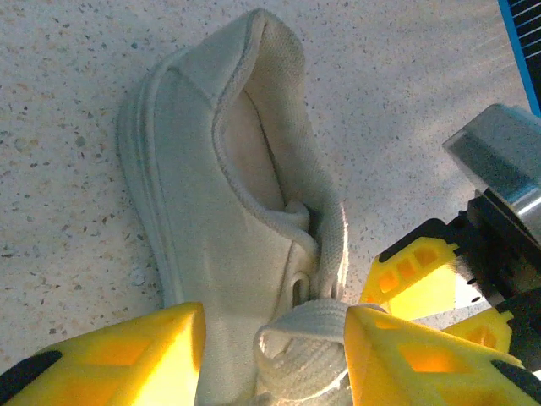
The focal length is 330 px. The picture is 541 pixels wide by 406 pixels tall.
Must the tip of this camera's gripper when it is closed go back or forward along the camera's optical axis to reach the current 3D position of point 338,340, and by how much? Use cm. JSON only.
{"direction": "forward", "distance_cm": 1.8}

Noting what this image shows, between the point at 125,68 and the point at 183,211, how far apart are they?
100 millimetres

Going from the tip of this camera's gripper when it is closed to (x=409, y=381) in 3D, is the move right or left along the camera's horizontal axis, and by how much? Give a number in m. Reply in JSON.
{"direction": "right", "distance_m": 0.023}

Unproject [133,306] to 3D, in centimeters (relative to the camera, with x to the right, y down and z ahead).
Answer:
(-6.7, 5.1, 16.1)

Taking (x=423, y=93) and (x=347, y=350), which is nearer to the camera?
(x=347, y=350)

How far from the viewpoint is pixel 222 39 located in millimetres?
118

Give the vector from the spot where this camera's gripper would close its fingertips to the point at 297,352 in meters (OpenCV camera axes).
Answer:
(0.008, 0.018, 0.022)

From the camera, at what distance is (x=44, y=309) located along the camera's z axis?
14.1 centimetres

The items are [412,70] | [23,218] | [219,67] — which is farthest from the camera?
[412,70]

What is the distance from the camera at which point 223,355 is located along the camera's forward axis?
12.7 centimetres

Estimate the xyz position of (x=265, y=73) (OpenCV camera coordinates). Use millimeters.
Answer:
(-2, -50, 127)

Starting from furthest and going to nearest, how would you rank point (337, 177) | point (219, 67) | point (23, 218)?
point (337, 177), point (23, 218), point (219, 67)

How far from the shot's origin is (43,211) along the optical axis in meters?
0.146

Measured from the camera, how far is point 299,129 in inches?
5.58

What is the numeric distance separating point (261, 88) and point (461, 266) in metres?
0.130

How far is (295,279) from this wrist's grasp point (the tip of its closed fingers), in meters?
0.034

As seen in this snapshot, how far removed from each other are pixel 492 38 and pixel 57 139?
0.583 meters

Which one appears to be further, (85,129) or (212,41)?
(85,129)

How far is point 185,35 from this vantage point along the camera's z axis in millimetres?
198

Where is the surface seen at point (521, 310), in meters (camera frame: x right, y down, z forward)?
(0.100, 0.043, 0.129)

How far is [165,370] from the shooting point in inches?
2.48

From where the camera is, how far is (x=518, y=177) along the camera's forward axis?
105mm

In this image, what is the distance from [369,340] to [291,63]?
0.325 feet

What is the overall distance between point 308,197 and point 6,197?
0.425ft

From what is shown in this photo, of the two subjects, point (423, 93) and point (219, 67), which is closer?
point (219, 67)

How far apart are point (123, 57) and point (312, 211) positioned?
0.131m

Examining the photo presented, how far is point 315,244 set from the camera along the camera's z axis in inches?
4.91
